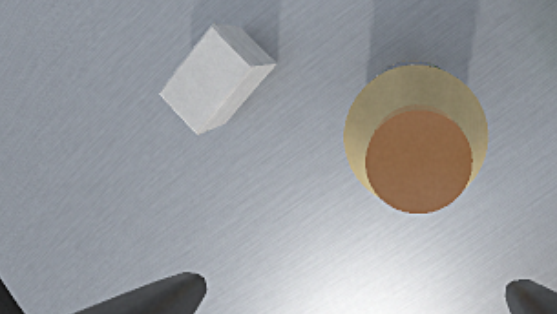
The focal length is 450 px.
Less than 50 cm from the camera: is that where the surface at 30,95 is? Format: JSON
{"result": true}
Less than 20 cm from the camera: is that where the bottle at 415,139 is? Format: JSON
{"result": true}
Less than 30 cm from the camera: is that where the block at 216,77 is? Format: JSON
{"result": true}
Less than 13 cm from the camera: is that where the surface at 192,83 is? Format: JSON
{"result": false}
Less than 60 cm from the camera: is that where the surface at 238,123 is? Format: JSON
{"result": true}
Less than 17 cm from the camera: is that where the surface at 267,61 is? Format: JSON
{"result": false}
